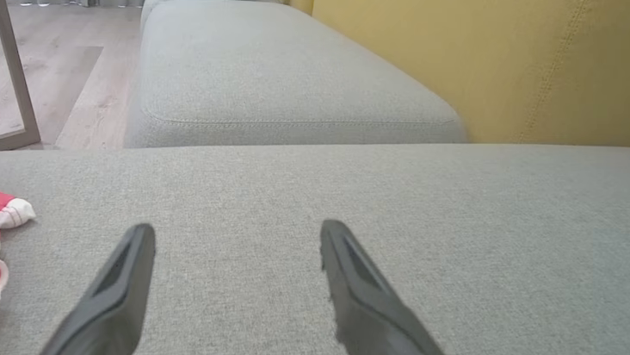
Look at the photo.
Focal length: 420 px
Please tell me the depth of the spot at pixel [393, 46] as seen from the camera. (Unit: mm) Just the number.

1059

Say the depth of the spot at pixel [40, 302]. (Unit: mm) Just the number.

219

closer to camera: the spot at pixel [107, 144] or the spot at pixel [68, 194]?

spot at pixel [68, 194]

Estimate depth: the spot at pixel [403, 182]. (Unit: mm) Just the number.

415

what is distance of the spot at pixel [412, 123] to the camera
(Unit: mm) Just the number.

714

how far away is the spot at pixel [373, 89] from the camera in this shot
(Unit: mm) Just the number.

749

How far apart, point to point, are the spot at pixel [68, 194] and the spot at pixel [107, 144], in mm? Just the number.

975

